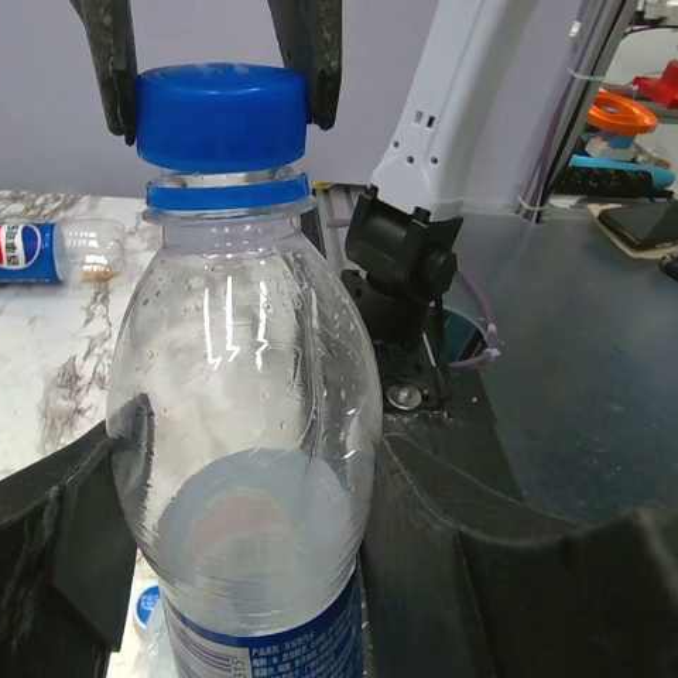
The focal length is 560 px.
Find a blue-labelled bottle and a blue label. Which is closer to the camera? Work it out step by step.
Blue-labelled bottle: pixel (245, 399), depth ~ 9.5 cm
Blue label: pixel (9, 253), depth ~ 51.8 cm
Comparison: 9.5 < 51.8
Closer: blue-labelled bottle
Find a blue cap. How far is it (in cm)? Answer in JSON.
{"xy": [212, 119], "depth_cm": 8.4}
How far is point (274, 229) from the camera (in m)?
0.096
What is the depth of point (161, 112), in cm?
8.6
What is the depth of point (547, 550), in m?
0.044
